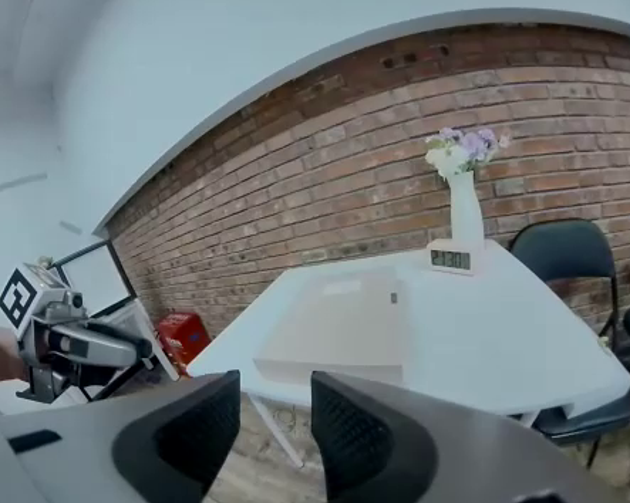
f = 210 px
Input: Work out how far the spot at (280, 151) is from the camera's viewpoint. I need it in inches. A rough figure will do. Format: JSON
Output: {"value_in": 32}
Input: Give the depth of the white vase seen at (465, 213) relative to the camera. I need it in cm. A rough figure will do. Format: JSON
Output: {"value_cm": 58}
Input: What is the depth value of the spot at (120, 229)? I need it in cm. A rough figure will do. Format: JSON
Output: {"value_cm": 138}
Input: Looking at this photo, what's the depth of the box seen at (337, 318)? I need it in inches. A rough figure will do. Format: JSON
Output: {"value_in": 16}
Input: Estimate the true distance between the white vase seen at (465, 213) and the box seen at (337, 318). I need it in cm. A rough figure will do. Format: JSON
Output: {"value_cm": 50}
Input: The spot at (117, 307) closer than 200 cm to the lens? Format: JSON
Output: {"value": true}
